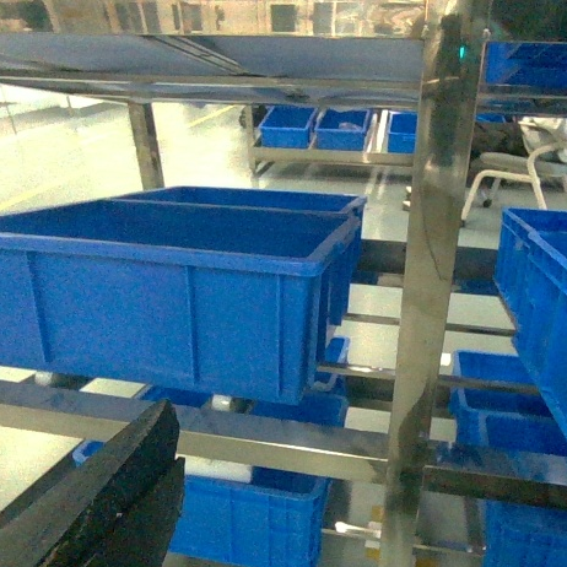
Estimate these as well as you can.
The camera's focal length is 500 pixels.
1. I want to know the distance between the gripper fingertips and the rack at (x=415, y=43). Measure in millimetres. Answer in JSON.
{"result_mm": 316}
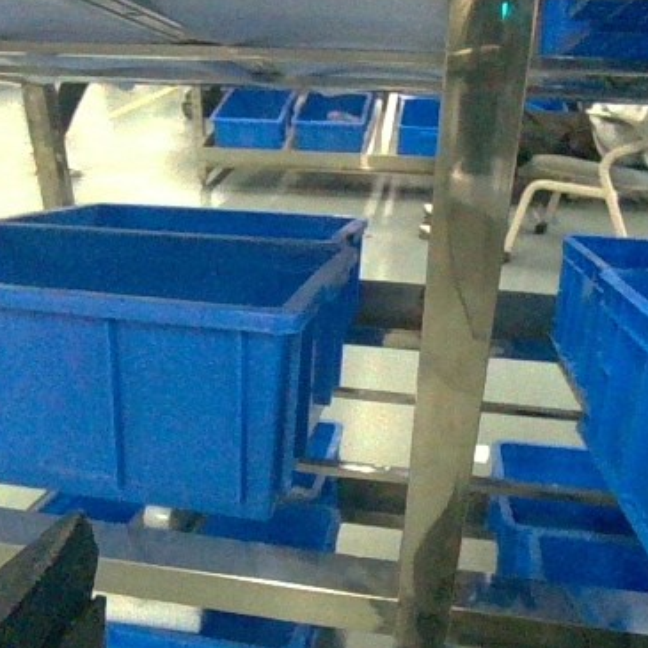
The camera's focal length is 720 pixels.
2. I want to know the distance between the gripper fingertips and the rack at (x=451, y=31). Measure in millimetres. Answer in JSON.
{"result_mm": 284}
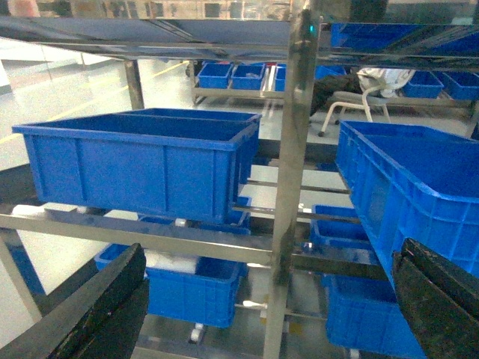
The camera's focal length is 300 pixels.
3. I want to know the distance between the gripper fingertips and the rack at (x=290, y=37). Measure in millimetres. Answer in JSON.
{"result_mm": 355}
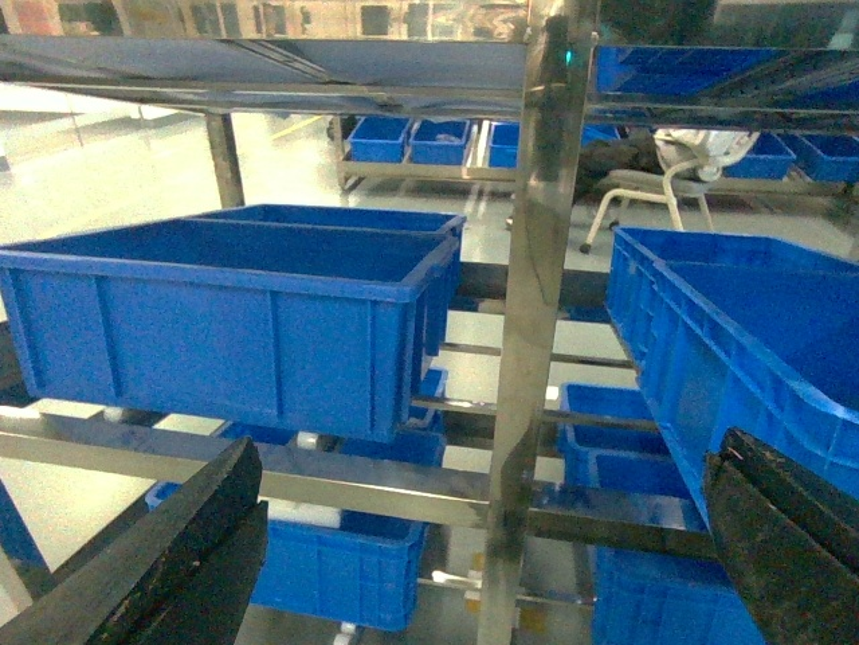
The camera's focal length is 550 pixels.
4. I want to know the distance between the gripper fingertips and the rack at (x=532, y=36). Measure in millimetres. Answer in JSON.
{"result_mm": 292}
